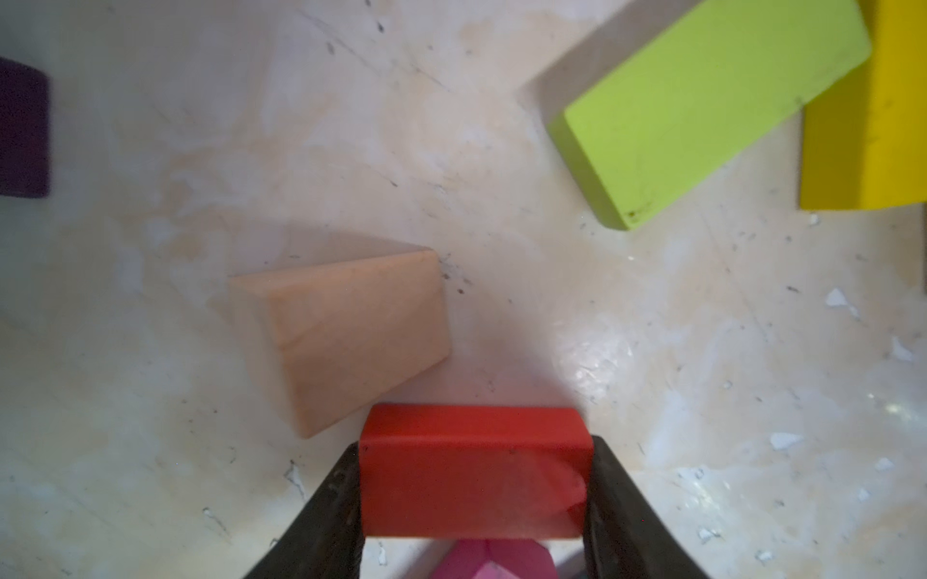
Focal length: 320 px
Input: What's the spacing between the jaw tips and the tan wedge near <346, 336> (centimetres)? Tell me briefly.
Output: roughly 5.3 centimeters
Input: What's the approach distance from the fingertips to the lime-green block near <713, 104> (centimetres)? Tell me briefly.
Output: Still 1.4 centimeters.
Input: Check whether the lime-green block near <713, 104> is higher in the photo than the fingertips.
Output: Yes.
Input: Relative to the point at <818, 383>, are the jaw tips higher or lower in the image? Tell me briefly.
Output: The jaw tips are lower in the image.
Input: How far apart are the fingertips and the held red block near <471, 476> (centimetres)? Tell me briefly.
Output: Around 1.3 centimeters to the held red block near <471, 476>.
